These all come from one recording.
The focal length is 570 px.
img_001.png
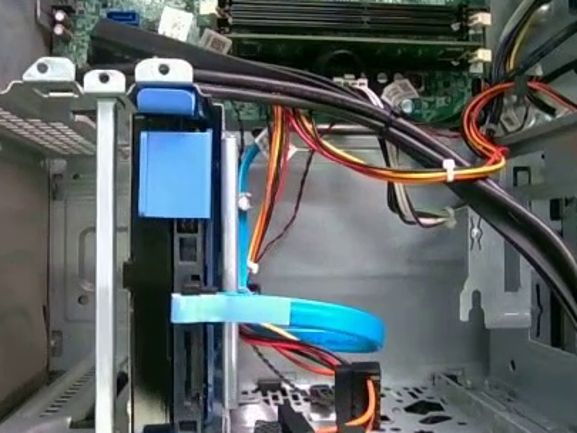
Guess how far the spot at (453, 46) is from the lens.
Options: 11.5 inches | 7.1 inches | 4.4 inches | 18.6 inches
11.5 inches
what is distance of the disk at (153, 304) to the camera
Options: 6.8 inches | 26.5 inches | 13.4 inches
6.8 inches
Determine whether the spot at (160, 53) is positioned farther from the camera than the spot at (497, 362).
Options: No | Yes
No
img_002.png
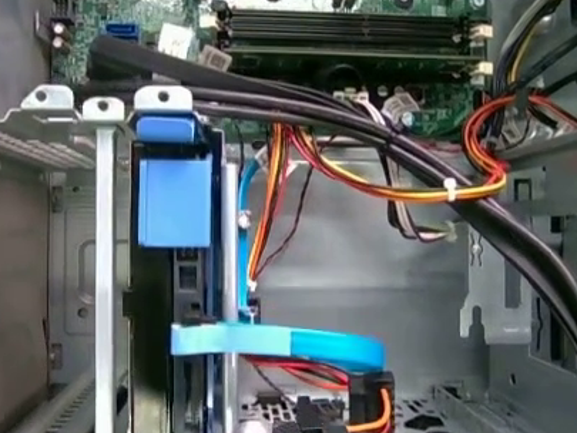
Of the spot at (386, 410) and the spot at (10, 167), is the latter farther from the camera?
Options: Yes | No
Yes
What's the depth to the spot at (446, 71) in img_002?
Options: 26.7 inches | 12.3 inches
12.3 inches
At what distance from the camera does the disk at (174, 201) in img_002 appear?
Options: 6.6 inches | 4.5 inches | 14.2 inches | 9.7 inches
6.6 inches
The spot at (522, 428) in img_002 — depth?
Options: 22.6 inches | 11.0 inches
11.0 inches
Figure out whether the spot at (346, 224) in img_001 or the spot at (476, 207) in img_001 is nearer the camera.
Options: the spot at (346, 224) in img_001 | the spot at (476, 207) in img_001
the spot at (476, 207) in img_001
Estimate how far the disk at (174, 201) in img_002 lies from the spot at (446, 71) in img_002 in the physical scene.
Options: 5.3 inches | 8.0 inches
8.0 inches
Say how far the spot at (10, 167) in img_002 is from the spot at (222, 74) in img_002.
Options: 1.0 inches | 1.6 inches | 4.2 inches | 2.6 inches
4.2 inches
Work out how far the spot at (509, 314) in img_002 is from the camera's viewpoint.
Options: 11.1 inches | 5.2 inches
11.1 inches
